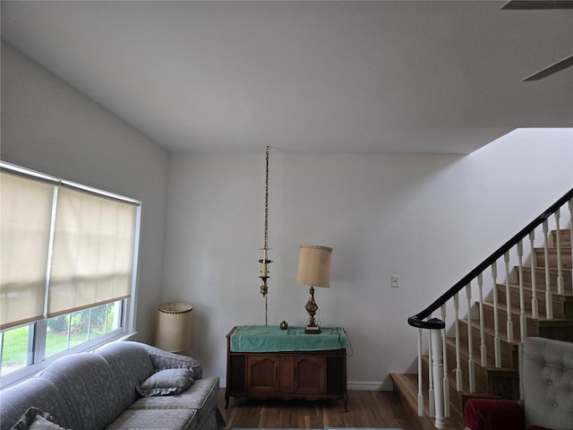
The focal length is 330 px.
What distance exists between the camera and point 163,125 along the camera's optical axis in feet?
9.95

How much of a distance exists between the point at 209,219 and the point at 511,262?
11.2 ft

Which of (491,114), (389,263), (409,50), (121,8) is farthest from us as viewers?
(389,263)

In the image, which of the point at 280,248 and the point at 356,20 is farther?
the point at 280,248

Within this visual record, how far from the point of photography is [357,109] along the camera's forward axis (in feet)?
8.50

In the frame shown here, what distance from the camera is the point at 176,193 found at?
3.84 m

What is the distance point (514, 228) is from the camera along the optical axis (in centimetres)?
363

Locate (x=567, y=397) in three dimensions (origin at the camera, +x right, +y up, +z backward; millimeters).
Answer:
(1667, -1082, -1938)

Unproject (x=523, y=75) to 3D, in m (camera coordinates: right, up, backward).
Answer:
(1.49, 0.87, -2.05)

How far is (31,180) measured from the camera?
197 cm

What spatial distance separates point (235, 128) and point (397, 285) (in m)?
2.41

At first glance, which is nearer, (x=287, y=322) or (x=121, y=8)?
(x=121, y=8)

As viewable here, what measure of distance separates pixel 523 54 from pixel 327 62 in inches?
42.9

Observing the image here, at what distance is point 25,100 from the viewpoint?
1.91 metres

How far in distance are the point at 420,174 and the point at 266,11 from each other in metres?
2.82

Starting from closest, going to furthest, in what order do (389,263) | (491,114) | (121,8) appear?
(121,8) < (491,114) < (389,263)

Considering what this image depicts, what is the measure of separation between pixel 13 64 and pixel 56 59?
216mm

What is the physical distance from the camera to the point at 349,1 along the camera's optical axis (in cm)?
147

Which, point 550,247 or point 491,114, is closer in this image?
point 491,114

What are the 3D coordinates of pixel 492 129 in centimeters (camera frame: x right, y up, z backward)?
(187, 77, -296)

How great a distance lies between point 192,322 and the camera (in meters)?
3.69

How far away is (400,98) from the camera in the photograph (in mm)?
2400

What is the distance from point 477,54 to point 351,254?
7.65 feet
